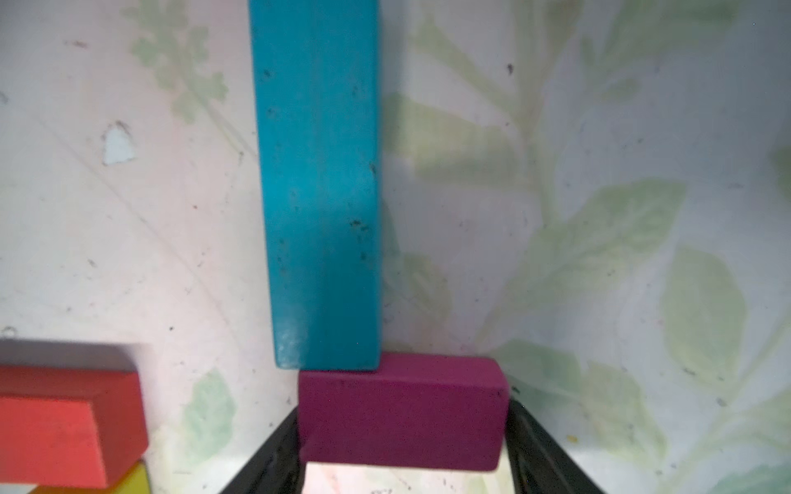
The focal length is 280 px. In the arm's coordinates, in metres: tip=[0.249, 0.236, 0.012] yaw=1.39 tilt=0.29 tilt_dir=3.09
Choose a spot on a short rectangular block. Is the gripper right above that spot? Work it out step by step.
Short rectangular block: at (399, 417)
Spot straight below the gripper: (399, 411)
Error right in the picture: about 0.001 m
Error up in the picture: about 0.010 m, ignoring height (the point only appears below the landing spot because of the viewpoint)
Picture right, in the arm's axes = (cos(yaw), sin(yaw)) = (cos(1.39), sin(1.39)) = (0.180, 0.984)
Picture up, in the arm's axes = (-sin(yaw), cos(yaw)) = (-0.984, 0.180)
Move = error right * picture right + error up * picture up = 0.001 * (0.180, 0.984) + 0.010 * (-0.984, 0.180) = (-0.010, 0.003) m
Target = tip + move = (0.249, 0.236) + (-0.010, 0.003) = (0.239, 0.239) m
Length of the move = sqrt((-0.010)^2 + 0.003^2) = 0.010 m
Lined up (within 0.02 m)? 0.010 < 0.02, so yes
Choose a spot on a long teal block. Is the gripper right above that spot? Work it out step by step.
Long teal block: at (320, 182)
Spot straight below the gripper: (399, 411)
Error right in the picture: about -0.020 m
Error up in the picture: about 0.070 m
Picture right, in the arm's axes = (cos(yaw), sin(yaw)) = (cos(1.39), sin(1.39)) = (0.180, 0.984)
Picture up, in the arm's axes = (-sin(yaw), cos(yaw)) = (-0.984, 0.180)
Move = error right * picture right + error up * picture up = -0.020 * (0.180, 0.984) + 0.070 * (-0.984, 0.180) = (-0.072, -0.007) m
Target = tip + move = (0.249, 0.236) + (-0.072, -0.007) = (0.177, 0.229) m
Length of the move = sqrt((-0.072)^2 + (-0.007)^2) = 0.072 m
Lined up (within 0.02 m)? 0.072 >= 0.02, so no
